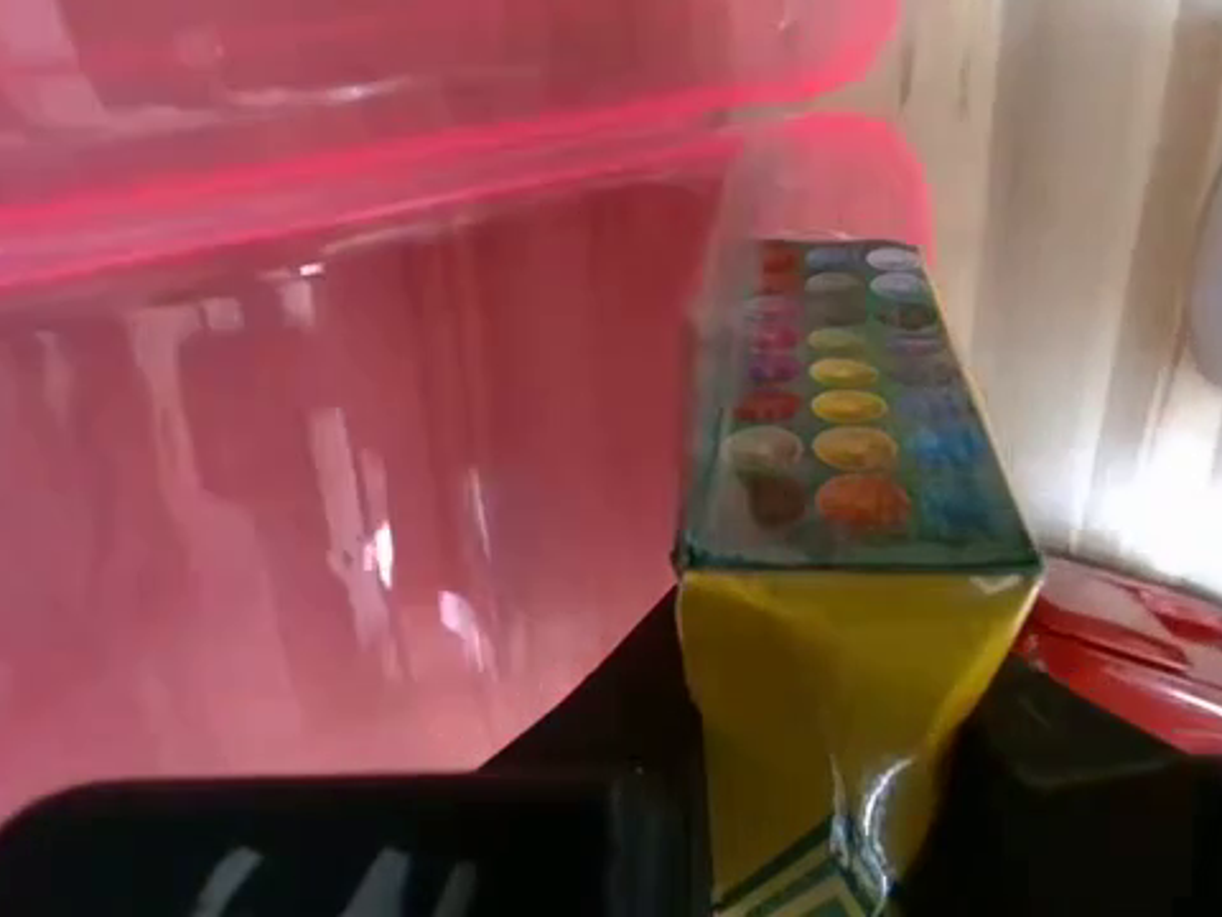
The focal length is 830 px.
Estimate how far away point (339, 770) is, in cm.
18.2
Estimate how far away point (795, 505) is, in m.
0.07
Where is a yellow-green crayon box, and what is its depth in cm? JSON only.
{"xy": [859, 561], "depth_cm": 6.7}
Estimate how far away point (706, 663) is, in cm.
6.7
